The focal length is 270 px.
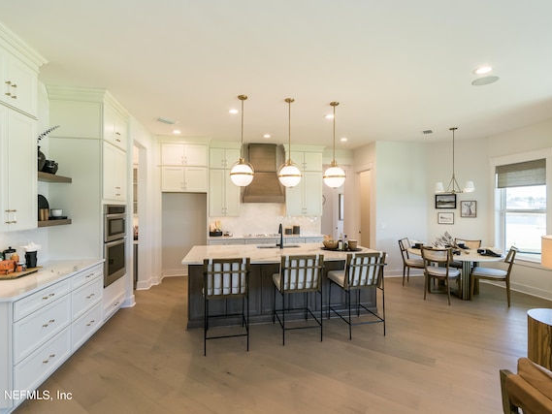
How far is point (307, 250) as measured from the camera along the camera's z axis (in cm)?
395

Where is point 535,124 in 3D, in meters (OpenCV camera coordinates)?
(4.53, -1.44, 4.67)

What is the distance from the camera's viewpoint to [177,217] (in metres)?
5.91

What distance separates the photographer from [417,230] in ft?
19.9

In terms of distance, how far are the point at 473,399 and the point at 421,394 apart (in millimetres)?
391

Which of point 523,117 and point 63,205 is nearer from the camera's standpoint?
point 63,205

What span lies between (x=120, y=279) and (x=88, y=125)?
7.11 feet

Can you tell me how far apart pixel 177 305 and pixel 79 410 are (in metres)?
2.13

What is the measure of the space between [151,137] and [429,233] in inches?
247

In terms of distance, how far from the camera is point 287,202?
235 inches

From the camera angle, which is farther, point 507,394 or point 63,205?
point 63,205

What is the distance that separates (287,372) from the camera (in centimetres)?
249

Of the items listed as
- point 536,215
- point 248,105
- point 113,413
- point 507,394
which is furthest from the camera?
point 536,215

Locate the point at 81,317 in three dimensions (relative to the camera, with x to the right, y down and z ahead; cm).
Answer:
(-204, 116, 278)

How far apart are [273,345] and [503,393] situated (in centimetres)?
230

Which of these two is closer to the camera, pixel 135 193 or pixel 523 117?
pixel 523 117

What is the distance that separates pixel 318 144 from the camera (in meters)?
6.10

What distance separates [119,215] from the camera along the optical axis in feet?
12.1

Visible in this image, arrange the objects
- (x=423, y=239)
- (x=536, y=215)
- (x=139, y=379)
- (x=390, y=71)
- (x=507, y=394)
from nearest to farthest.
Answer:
(x=507, y=394)
(x=139, y=379)
(x=390, y=71)
(x=536, y=215)
(x=423, y=239)

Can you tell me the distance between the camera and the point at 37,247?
2.73 meters

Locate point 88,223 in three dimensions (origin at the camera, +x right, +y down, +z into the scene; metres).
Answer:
(-2.27, 0.20, 3.22)

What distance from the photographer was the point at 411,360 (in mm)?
2695

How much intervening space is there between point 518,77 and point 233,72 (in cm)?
314
